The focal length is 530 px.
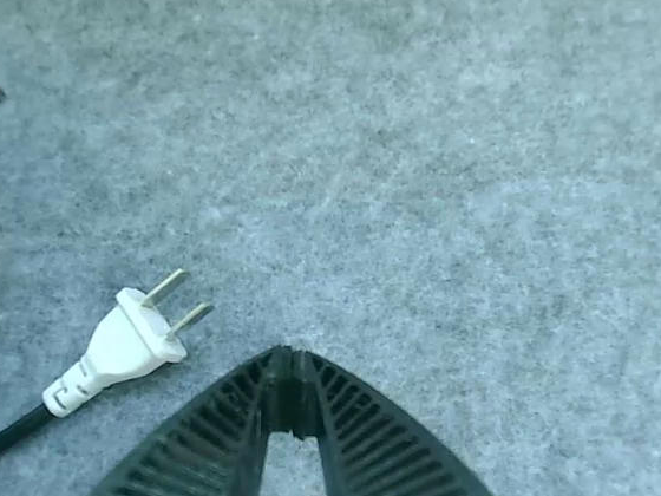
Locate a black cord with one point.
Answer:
[124,345]

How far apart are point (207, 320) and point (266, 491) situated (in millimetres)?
51

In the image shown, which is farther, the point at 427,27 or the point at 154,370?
the point at 427,27

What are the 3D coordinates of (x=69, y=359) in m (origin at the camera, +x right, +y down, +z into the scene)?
(-0.076, 0.032, 0.155)

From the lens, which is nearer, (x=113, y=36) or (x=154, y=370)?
(x=154, y=370)

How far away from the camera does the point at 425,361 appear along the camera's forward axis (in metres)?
0.154

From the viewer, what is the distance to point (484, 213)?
0.162 meters

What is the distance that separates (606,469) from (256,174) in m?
0.133

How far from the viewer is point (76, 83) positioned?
17.1 cm

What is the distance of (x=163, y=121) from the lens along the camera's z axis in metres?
0.168

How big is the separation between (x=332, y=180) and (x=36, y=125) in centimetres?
9.4

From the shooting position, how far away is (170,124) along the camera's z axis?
0.168m

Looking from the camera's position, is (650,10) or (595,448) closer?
(595,448)

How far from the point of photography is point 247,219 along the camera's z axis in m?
0.162

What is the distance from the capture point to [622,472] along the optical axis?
149mm

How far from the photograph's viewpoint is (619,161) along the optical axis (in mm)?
165

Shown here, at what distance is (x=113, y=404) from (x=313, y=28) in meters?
0.130

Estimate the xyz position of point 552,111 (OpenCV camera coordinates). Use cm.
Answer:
(7.0, -4.3, 16.8)
